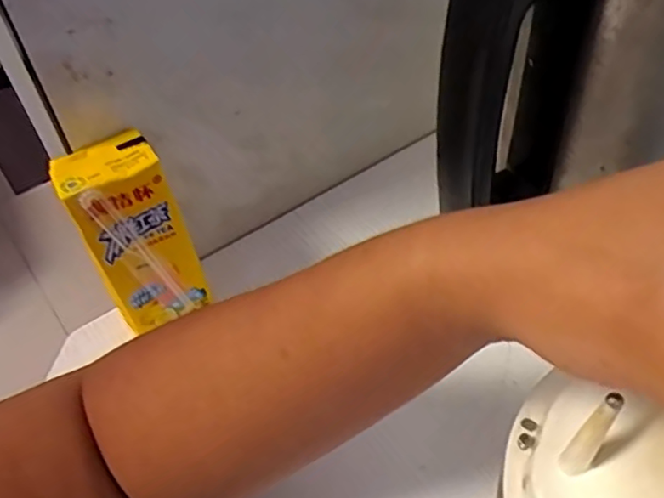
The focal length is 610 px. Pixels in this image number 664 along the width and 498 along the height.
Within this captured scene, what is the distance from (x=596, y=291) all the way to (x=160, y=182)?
25.2 cm

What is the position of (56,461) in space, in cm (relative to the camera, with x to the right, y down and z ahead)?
(-11.4, 8.8, 25.0)

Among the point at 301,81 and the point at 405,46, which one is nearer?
the point at 301,81

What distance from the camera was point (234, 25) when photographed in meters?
0.36

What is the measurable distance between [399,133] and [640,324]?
1.238ft

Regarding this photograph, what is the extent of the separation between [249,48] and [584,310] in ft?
0.94

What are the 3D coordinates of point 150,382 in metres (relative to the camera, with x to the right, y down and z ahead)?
(-0.075, 0.056, 0.252)

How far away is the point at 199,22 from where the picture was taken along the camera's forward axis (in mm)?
343

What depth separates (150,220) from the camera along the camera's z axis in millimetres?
347

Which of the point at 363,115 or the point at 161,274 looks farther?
the point at 363,115

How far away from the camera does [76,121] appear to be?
1.173 ft

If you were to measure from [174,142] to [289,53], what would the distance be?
0.09 metres

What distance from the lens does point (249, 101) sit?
39.0 centimetres

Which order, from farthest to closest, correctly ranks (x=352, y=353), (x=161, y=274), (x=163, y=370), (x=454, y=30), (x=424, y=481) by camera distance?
(x=161, y=274)
(x=424, y=481)
(x=454, y=30)
(x=163, y=370)
(x=352, y=353)

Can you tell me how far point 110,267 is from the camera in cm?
35.5

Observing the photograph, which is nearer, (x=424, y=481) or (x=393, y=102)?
(x=424, y=481)

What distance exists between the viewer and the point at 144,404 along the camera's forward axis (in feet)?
0.82

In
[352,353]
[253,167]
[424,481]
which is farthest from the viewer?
[253,167]

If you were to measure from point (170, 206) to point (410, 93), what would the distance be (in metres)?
0.22

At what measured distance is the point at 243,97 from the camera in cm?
38.6

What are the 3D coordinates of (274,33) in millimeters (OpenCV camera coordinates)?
(-36, -132, 373)

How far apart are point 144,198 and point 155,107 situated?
65mm

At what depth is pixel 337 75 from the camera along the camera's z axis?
1.389 feet
